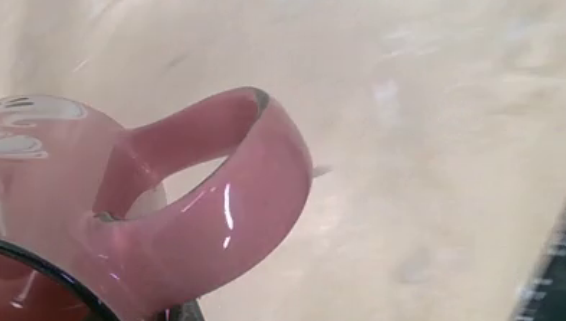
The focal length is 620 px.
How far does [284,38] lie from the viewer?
12.19 inches

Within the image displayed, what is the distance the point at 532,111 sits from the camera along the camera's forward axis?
1.121 ft

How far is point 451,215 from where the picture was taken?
13.66 inches

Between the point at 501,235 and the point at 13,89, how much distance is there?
0.878 feet

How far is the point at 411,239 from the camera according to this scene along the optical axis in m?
0.346

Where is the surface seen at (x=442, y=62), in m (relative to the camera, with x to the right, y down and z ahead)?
(0.077, -0.048, 0.327)

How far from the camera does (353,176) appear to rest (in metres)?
0.332

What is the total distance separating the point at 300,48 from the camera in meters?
0.312

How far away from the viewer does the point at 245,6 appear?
0.303 m

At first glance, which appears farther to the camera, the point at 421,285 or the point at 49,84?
the point at 421,285

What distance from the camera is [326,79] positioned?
0.318 m

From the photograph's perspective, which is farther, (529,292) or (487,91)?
(529,292)

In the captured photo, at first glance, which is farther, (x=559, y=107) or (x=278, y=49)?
(x=559, y=107)

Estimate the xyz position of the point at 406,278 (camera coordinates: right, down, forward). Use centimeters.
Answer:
(6.6, 6.5, 35.1)

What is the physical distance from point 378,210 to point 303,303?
0.211 ft

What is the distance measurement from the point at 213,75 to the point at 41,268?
22.1 centimetres

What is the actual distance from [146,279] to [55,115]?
0.074 meters

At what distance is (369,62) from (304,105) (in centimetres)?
3.8

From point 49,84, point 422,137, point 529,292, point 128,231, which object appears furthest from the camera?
point 529,292

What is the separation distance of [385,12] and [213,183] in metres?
0.228

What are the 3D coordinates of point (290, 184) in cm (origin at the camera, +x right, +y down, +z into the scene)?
(0.1, 0.5, 11.9)

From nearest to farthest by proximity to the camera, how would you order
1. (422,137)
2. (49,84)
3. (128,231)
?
(128,231), (49,84), (422,137)

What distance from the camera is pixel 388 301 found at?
0.352 metres
